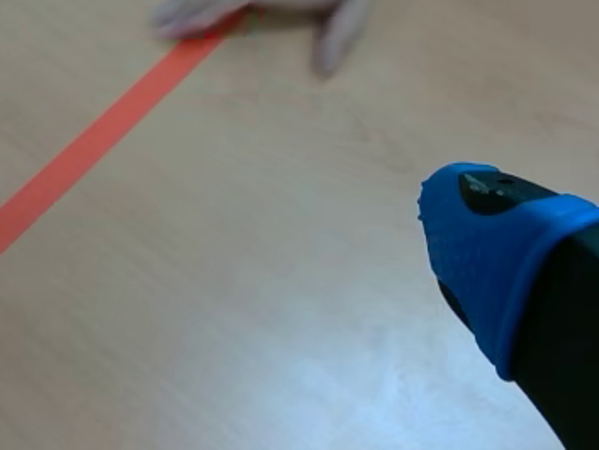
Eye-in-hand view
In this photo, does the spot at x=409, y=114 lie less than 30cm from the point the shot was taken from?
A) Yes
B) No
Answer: B
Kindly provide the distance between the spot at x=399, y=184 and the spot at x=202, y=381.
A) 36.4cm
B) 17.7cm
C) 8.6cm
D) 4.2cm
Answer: B
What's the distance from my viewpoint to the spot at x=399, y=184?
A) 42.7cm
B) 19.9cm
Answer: A
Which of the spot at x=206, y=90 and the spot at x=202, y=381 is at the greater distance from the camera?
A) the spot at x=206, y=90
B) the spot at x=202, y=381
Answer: A
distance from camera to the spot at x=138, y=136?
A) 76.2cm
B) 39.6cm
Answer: B
